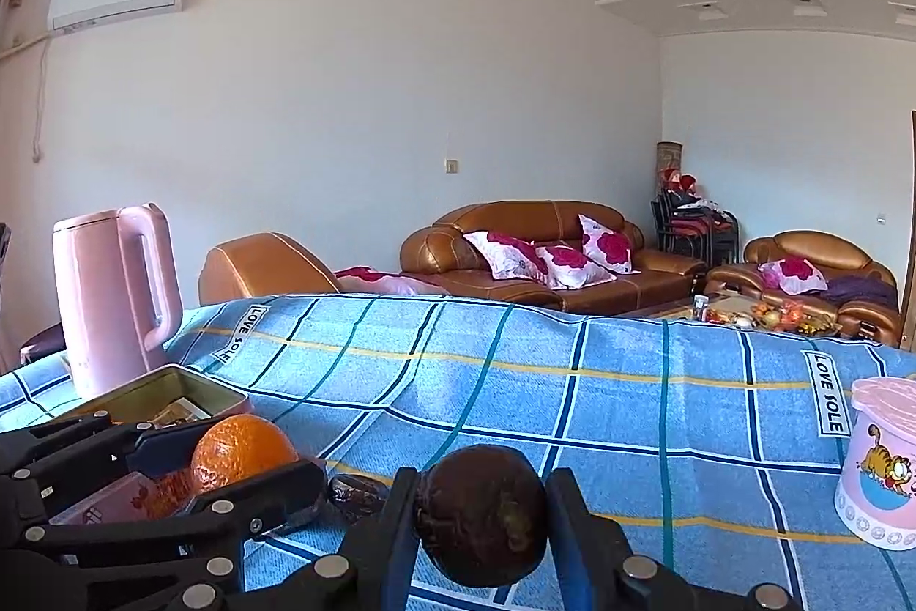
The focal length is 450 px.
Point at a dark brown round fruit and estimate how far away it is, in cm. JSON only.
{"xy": [481, 508], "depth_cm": 10.0}
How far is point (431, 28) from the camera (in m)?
2.27
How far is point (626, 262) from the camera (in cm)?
291.6
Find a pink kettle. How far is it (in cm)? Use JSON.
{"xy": [118, 294], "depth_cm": 38.3}
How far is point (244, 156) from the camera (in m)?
1.93
